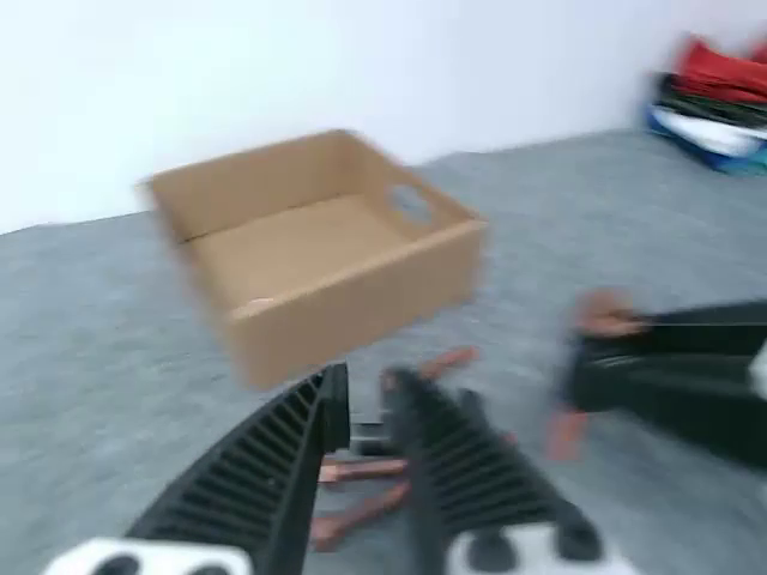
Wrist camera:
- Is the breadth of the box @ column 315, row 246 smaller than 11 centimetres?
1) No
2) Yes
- 1) No
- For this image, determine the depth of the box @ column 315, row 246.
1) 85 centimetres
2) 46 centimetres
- 2) 46 centimetres
